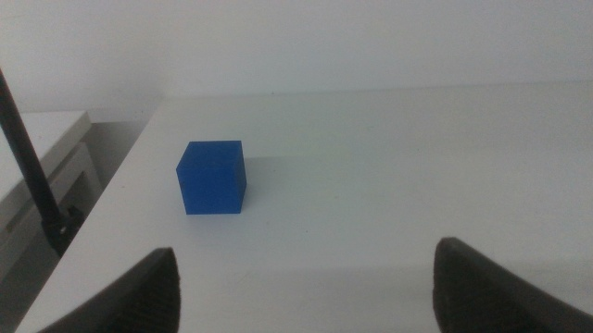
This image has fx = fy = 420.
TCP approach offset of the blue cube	240 mm.
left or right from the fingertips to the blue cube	Left.
